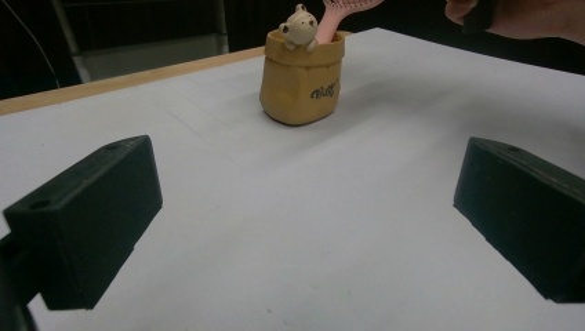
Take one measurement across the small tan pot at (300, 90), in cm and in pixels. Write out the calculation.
Physical size ~ 7.4 cm
Edge pixels: (263, 73), (339, 82)
Size in pixels = sqrt((339 - 263)**2 + (82 - 73)**2) = 77 px
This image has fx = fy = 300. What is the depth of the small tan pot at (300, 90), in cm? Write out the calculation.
Distance from the camera = focal length * physical size / size in pixels = 300 * 7.4 / 77 = 28.8 cm
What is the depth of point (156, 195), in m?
0.09
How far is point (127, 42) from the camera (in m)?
1.46
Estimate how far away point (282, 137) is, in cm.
28.0
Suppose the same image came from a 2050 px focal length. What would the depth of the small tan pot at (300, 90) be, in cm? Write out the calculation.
Distance from the camera = focal length * physical size / size in pixels = 2050 * 7.4 / 77 = 197.0 cm
